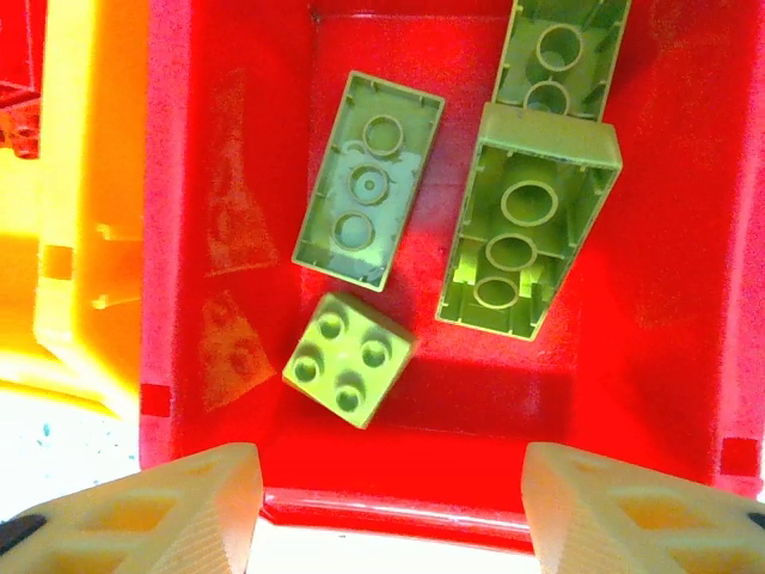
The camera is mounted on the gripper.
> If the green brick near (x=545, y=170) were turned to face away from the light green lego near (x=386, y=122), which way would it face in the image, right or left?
Right.
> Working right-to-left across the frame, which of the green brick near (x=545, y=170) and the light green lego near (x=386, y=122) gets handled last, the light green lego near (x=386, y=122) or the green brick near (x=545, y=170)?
The light green lego.
